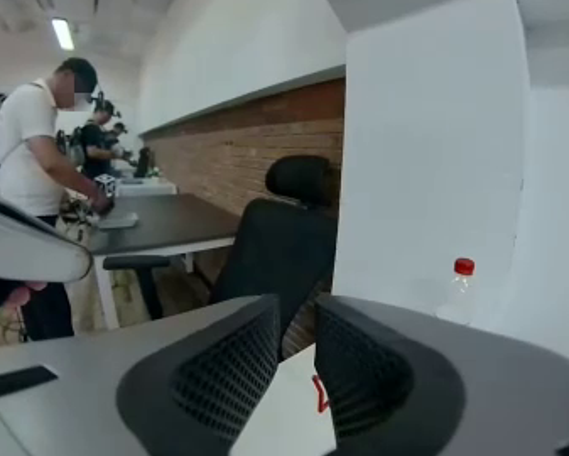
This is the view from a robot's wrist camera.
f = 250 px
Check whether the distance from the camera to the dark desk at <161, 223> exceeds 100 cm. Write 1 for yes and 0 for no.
1
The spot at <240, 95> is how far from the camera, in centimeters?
Somewhere near 105.1 cm.
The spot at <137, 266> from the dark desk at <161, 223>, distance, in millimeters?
Around 436 mm, point to point.
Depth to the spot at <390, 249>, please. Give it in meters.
It's roughly 0.535 m from the lens.
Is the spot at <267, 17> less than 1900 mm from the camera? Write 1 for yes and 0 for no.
1
